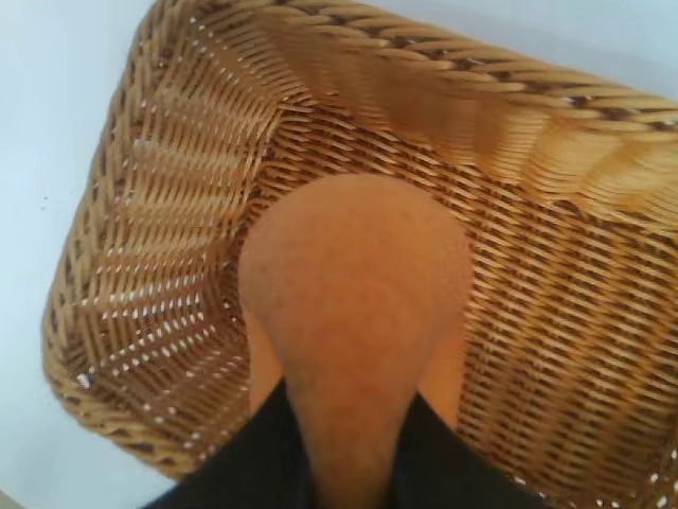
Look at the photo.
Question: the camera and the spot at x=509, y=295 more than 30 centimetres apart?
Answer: No

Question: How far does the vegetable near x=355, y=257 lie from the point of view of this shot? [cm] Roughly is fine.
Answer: No vegetable in view

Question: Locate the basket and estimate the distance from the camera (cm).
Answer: x=160, y=212, 24 centimetres

